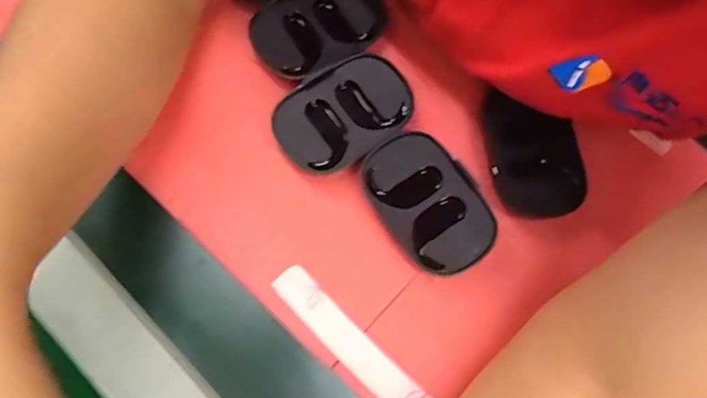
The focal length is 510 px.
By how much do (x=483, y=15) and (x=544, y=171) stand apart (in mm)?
111

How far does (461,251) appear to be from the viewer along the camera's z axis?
0.30 metres

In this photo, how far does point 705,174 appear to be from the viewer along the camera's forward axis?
0.31 meters

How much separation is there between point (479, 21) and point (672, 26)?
92 millimetres

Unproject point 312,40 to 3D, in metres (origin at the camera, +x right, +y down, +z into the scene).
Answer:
(-0.026, -0.103, 0.331)

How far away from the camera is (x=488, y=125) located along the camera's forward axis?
1.079ft

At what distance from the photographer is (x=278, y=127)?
31.2 centimetres

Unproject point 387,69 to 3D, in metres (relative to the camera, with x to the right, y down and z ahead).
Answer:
(0.022, -0.083, 0.325)

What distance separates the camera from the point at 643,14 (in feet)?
0.63

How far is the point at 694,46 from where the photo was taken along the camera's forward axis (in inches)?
7.24

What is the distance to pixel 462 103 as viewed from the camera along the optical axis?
33.3 cm

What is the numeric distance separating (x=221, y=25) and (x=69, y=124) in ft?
0.45

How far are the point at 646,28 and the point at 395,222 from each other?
0.534ft

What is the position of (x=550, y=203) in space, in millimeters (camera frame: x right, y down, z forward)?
(120, 3, 310)

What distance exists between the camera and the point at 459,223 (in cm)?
30.4

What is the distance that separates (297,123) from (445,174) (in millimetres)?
96

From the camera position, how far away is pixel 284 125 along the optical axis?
313 millimetres

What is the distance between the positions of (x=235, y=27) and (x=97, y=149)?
13.5cm
